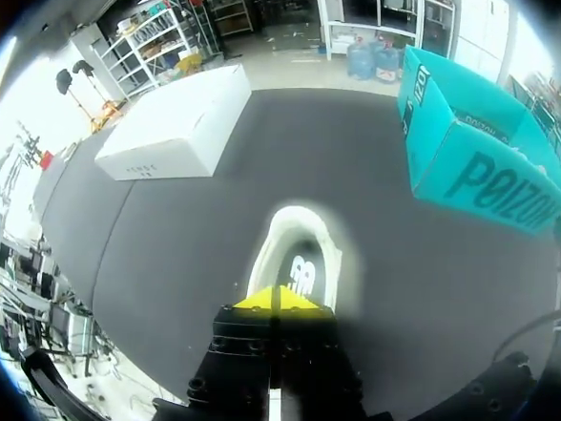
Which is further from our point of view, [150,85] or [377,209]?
[150,85]

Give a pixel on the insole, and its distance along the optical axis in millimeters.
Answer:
(300, 273), 210 millimeters

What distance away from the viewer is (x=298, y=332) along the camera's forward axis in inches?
2.79

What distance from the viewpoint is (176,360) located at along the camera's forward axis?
8.52 inches

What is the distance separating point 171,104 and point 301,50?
3105 mm

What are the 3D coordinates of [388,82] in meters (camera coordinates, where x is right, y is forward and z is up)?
(1.174, 1.626, 1.388)

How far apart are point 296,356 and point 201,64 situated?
355.2cm

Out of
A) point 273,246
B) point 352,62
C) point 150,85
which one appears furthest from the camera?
point 150,85

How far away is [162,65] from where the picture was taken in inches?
101.36

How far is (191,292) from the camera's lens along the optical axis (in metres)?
0.27

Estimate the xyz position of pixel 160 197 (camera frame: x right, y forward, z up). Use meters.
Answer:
(-0.248, 0.366, 0.028)

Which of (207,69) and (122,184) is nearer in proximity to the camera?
(122,184)

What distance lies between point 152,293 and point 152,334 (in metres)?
0.07

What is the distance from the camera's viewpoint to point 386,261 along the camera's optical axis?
0.779ft

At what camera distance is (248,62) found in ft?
8.08

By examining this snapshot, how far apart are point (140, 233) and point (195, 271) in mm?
169

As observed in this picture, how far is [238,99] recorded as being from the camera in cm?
41.3

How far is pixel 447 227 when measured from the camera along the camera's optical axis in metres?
0.23
